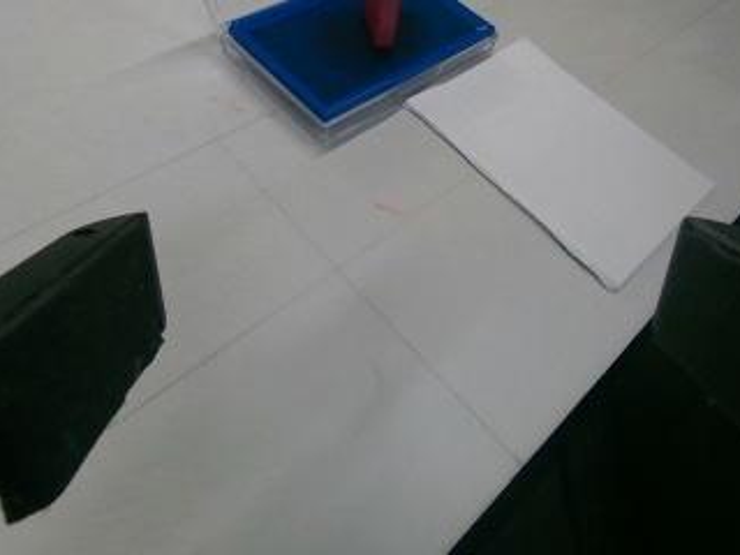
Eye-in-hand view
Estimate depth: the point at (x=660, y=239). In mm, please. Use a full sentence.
From the viewpoint of this photo, the point at (x=660, y=239) is 250 millimeters away.
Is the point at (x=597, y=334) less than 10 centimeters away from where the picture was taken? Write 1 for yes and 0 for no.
0
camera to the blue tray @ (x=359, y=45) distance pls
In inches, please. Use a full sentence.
Looking through the camera, the blue tray @ (x=359, y=45) is about 10.7 inches away.
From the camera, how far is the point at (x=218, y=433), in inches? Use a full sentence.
From the lens, the point at (x=218, y=433) is about 7.0 inches away.
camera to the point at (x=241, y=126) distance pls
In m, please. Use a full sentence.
The point at (x=241, y=126) appears at a camera distance of 0.251 meters.
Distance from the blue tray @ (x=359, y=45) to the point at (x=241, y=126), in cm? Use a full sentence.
Between the point at (x=241, y=126) and the blue tray @ (x=359, y=45), the distance is 8.1 centimeters.
